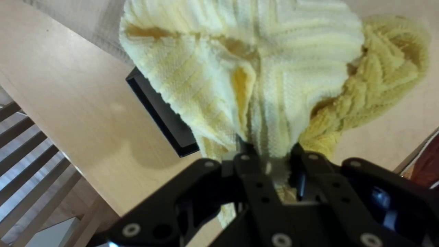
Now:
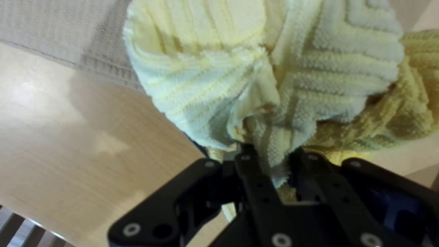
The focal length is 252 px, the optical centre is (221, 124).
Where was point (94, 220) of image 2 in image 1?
[86, 145]
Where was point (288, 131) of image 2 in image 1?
moved
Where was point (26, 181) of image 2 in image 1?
[49, 106]
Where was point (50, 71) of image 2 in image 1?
[76, 40]
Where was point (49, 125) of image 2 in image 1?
[69, 74]
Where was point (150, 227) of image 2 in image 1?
on the gripper
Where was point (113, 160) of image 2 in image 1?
[105, 108]
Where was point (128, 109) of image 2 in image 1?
[120, 76]
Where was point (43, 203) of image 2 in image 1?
[56, 123]
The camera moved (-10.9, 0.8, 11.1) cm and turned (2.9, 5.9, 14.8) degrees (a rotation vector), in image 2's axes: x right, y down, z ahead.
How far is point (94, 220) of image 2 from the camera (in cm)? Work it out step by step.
In image 1: (86, 145)
Lens distortion: small
Without the rotation = (86, 145) rotated by (-2.9, -5.9, -14.8) degrees = (62, 199)
Parallax in x = 62 - 94 = -32 px
Pixels from centre = 62 - 221 = -159 px
Depth = (focal length * move right - pixels from centre * move ahead) / parallax = (252 * (-10.9) - (-159) * 11.1) / (-32) = (-2746.8 - (-1764.9)) / (-32) = -981.9 / (-32) = 30.7 cm
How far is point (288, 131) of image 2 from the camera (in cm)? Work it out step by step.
In image 1: it moved, so can't triangulate
Depth ~ 12.9 cm
